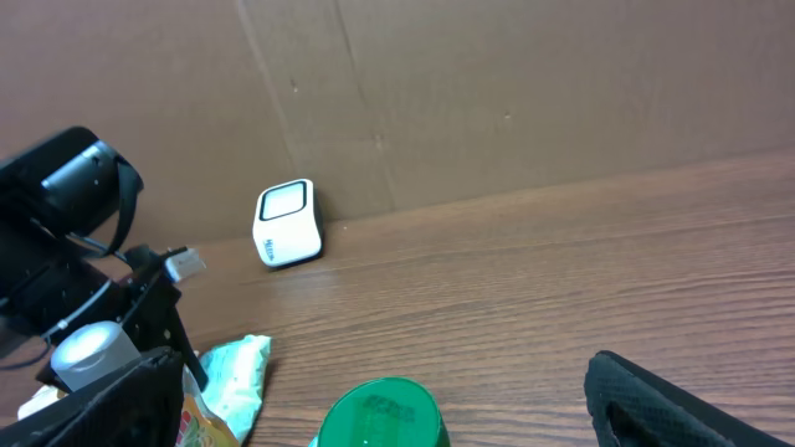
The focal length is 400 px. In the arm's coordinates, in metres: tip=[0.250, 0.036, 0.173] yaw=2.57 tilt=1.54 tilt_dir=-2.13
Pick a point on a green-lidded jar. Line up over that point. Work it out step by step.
Green-lidded jar: pixel (385, 415)
Going straight down, the gripper lands: below the image
Error right in the image: about -0.032 m
Error up in the image: about 0.073 m
Image right, in the arm's axes = (cos(yaw), sin(yaw)) = (cos(2.57), sin(2.57)) = (-0.841, 0.541)
Image up, in the arm's axes = (-sin(yaw), cos(yaw)) = (-0.541, -0.841)
Move = error right * image right + error up * image up = -0.032 * (-0.841, 0.541) + 0.073 * (-0.541, -0.841) = (-0.013, -0.079) m
Target = tip + move = (0.250, 0.036) + (-0.013, -0.079) = (0.237, -0.043) m
Length of the move = sqrt((-0.013)^2 + (-0.079)^2) = 0.080 m
Lined up to begin with (within 0.02 m)? 0.080 >= 0.02, so no
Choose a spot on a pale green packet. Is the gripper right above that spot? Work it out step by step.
Pale green packet: pixel (236, 360)
Going straight down, the gripper lands: below the image
Error right in the image: about -0.195 m
Error up in the image: about 0.205 m
Image right, in the arm's axes = (cos(yaw), sin(yaw)) = (cos(2.57), sin(2.57)) = (-0.841, 0.541)
Image up, in the arm's axes = (-sin(yaw), cos(yaw)) = (-0.541, -0.841)
Move = error right * image right + error up * image up = -0.195 * (-0.841, 0.541) + 0.205 * (-0.541, -0.841) = (0.053, -0.278) m
Target = tip + move = (0.250, 0.036) + (0.053, -0.278) = (0.303, -0.242) m
Length of the move = sqrt(0.053^2 + (-0.278)^2) = 0.283 m
Lined up (within 0.02 m)? 0.283 >= 0.02, so no
